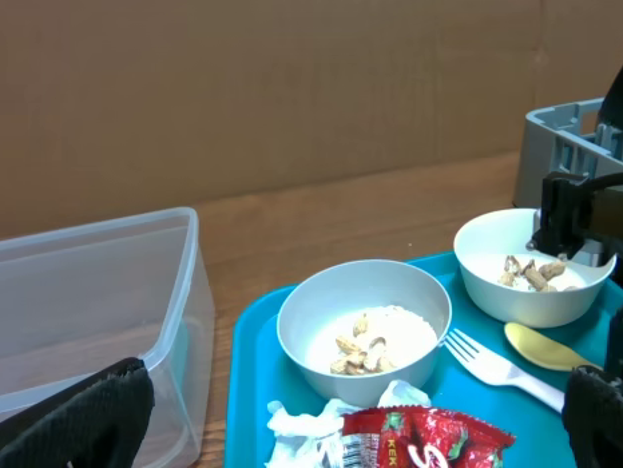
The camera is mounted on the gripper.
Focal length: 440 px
| the red wrapper at x=404, y=436 gripper-relative location (cm; positive means left and down and forward) | (-2.1, +9.6, +6.2) |
| the pale yellow plastic spoon at x=540, y=349 horizontal side vs hand | right |
| forward end effector travel left to the small white bowl at x=360, y=285 (cm) | 22.9 |
| depth at the pale yellow plastic spoon at x=540, y=349 (cm) | 30.4 |
